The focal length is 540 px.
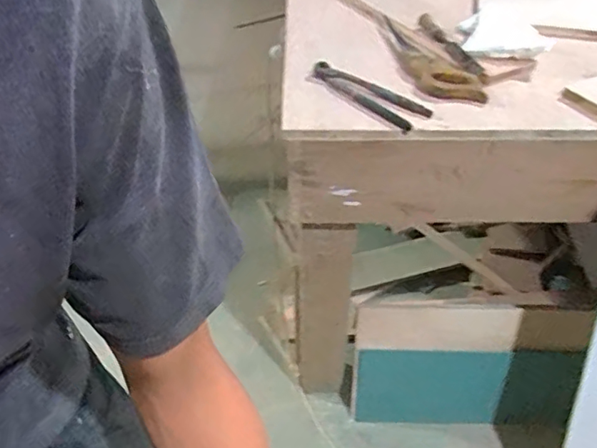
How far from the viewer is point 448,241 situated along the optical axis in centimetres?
183.5

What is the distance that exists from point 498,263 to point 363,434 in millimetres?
740

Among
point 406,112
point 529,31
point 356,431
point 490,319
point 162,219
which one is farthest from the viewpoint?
point 356,431

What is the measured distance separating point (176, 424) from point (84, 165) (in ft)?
0.777

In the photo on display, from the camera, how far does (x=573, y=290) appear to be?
5.262 ft

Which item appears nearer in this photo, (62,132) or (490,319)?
(62,132)

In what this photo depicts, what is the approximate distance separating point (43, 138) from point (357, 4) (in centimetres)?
126.4

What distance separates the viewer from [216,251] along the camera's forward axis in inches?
13.73

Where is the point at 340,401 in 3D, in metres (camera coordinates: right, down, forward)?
(0.116, 0.482, 1.448)

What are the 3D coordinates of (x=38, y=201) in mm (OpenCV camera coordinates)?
(-107, -9, 225)

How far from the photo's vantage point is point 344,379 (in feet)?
4.734

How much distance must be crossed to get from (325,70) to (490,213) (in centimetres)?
39.5

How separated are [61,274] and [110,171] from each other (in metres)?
0.072

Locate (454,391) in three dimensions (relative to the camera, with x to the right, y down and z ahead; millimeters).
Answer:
(402, 430, 1365)

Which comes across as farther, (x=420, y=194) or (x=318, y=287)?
(x=318, y=287)

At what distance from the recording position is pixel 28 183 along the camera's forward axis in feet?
0.713

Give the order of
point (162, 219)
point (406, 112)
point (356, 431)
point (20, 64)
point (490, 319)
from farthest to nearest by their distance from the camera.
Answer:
point (356, 431) > point (490, 319) > point (406, 112) > point (162, 219) > point (20, 64)

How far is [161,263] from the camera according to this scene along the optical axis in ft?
0.959

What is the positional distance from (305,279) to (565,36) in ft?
2.429

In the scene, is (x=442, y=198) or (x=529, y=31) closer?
(x=442, y=198)

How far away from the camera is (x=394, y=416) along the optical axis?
1404 mm

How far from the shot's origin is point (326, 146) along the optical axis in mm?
878

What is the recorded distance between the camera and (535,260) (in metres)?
1.706
